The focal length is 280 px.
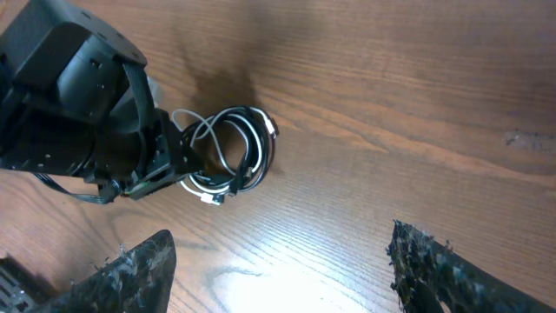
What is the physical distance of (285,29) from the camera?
38.1cm

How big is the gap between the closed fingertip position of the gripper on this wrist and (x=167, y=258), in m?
0.04

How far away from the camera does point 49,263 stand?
49.9 centimetres

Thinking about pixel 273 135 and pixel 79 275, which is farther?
pixel 79 275

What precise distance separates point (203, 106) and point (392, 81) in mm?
257

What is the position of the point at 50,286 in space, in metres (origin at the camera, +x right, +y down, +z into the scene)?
(-0.393, 0.230, 0.489)

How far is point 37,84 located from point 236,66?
26.1 cm

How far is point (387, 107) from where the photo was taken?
0.32 m

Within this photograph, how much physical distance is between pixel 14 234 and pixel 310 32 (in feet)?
2.19

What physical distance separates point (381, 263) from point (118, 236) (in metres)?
0.39

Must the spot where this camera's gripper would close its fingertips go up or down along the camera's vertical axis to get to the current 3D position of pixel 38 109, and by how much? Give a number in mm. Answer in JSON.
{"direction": "up", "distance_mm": 65}

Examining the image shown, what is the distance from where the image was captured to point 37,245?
0.52 metres

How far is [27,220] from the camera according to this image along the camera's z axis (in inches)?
21.33

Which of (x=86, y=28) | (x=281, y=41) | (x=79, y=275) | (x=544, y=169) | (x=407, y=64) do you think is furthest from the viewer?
(x=79, y=275)

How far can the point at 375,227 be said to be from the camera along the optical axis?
30.3cm

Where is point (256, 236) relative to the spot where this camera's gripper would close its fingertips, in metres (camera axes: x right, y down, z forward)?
(-0.023, 0.067, 0.259)

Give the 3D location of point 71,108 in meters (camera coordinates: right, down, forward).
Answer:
(-0.140, -0.032, 0.193)

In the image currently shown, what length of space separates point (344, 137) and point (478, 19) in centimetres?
18.4

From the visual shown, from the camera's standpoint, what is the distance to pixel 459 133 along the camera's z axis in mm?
285

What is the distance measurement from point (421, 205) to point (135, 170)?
0.29 metres

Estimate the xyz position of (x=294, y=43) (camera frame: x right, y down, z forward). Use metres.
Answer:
(0.026, -0.147, 0.372)

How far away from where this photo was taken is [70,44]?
0.560 feet

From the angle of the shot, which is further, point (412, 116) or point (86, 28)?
point (412, 116)

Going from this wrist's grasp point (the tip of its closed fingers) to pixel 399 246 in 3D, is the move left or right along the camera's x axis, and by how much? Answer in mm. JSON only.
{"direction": "right", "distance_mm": 43}

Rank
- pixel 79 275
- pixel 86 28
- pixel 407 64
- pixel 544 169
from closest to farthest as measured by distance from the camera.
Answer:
pixel 86 28 < pixel 544 169 < pixel 407 64 < pixel 79 275

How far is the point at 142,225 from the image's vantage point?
1.405 feet

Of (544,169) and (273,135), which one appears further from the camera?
(273,135)
